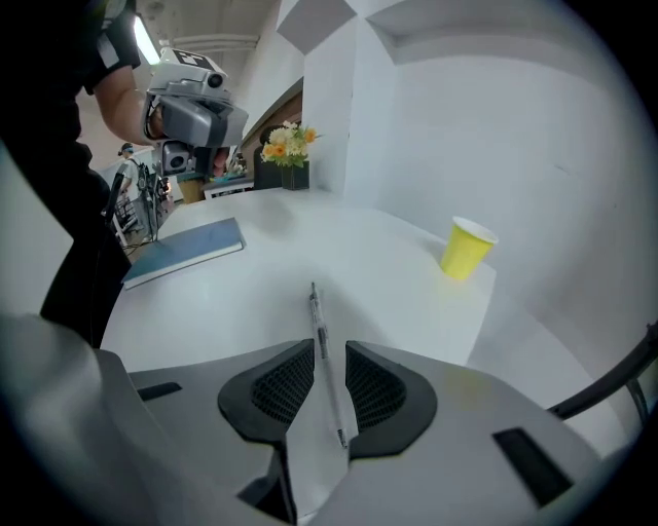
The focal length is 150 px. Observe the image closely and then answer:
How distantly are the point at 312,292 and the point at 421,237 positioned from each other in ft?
0.89

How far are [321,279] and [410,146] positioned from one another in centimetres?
58.5

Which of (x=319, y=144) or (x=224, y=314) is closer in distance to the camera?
(x=224, y=314)

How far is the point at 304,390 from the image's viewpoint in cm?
8.8

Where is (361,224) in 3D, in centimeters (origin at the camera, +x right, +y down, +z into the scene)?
(6.9, -8.8, 33.0)

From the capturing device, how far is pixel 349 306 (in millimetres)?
153

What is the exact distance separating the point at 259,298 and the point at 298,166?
596 millimetres

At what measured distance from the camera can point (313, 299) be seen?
0.501ft

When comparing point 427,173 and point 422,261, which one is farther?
point 427,173

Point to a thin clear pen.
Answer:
[320, 329]

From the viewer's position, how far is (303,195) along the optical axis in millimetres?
528

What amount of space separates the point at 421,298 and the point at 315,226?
8.97 inches

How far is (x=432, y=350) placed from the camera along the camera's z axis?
0.11 metres

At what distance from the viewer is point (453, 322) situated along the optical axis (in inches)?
5.41

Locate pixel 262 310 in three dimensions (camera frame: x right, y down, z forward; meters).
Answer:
(-0.066, 0.046, 0.142)

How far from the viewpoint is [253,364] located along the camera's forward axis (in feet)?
0.22

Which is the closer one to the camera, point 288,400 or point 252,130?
point 288,400

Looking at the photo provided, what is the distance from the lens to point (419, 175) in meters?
0.45
